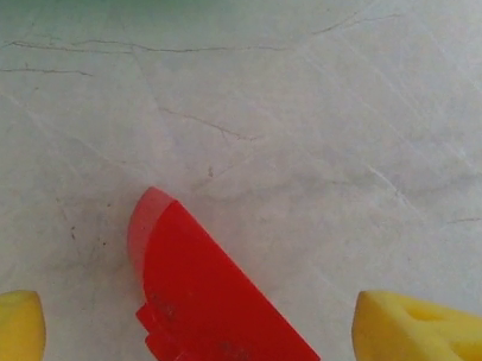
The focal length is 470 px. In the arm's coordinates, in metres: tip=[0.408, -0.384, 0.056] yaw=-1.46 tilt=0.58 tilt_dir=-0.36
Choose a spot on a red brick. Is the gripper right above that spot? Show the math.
Red brick: pixel (208, 311)
Where the gripper would land: (199, 316)
Offset right in the image ≈ 0.001 m
Offset up in the image ≈ 0.001 m
Image right, in the arm's axes = (cos(yaw), sin(yaw)) = (cos(-1.46), sin(-1.46)) = (0.111, -0.994)
Image up, in the arm's axes = (-sin(yaw), cos(yaw)) = (0.994, 0.111)
Move = offset right × image right + offset up × image up = 0.001 × (0.111, -0.994) + 0.001 × (0.994, 0.111) = (0.001, -0.001) m
New position = tip + move = (0.408, -0.384) + (0.001, -0.001) = (0.409, -0.385) m
Length of the move = √(0.001² + (-0.001)²) = 0.001 m
Lined up (within 0.02 m)? 0.001 < 0.02, so yes
